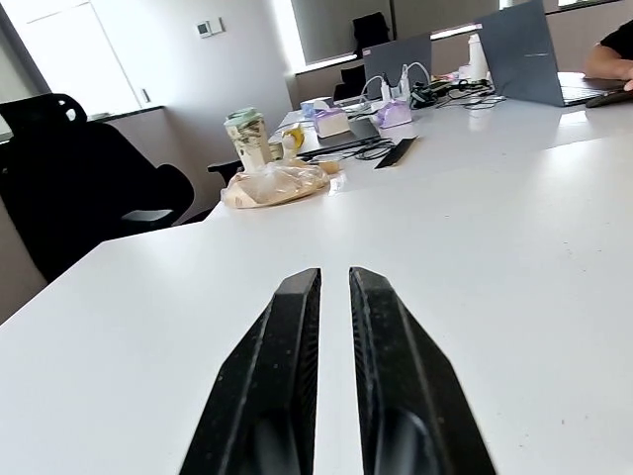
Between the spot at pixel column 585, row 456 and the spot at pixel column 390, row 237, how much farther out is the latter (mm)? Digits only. 239
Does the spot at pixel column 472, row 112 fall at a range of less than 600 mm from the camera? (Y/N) N.
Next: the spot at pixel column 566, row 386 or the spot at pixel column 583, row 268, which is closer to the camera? spot at pixel column 566, row 386
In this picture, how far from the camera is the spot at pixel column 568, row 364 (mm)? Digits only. 201
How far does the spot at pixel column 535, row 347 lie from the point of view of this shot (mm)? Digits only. 216
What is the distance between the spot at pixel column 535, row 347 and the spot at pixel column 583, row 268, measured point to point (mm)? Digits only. 113
